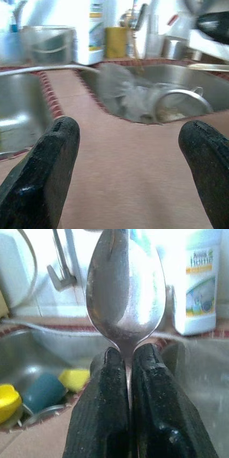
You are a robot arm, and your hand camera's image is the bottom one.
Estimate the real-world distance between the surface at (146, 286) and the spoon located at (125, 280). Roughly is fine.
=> About 1 centimeter.
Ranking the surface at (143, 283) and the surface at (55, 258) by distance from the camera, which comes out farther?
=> The surface at (55, 258).
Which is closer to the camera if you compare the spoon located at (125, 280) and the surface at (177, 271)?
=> The spoon located at (125, 280).
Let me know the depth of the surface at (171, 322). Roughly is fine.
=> About 46 centimeters.
